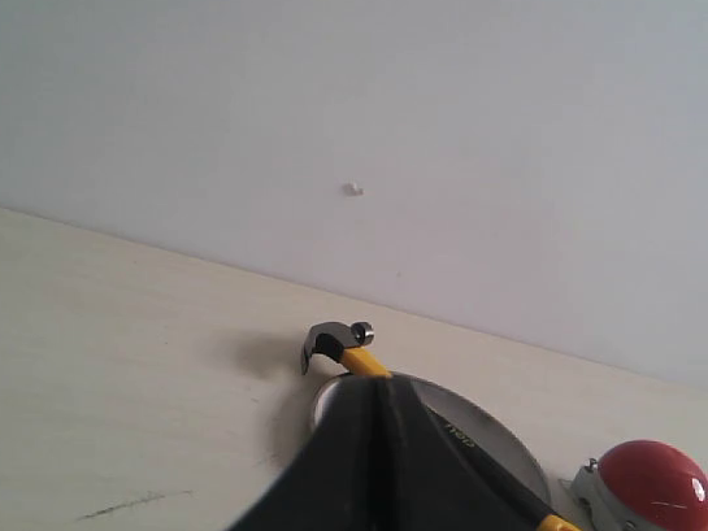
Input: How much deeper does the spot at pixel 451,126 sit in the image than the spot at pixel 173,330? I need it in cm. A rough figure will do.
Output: 10 cm
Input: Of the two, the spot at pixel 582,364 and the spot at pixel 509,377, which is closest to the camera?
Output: the spot at pixel 509,377
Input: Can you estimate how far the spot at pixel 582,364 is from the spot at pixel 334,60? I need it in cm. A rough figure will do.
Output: 49 cm
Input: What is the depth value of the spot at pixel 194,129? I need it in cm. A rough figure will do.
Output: 63 cm
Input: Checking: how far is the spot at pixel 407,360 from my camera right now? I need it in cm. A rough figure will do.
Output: 65 cm
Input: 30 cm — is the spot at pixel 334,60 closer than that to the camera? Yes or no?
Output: no
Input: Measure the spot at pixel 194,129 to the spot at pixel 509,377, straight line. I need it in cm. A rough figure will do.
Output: 42 cm
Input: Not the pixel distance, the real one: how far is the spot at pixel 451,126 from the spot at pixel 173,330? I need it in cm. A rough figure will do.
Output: 34 cm
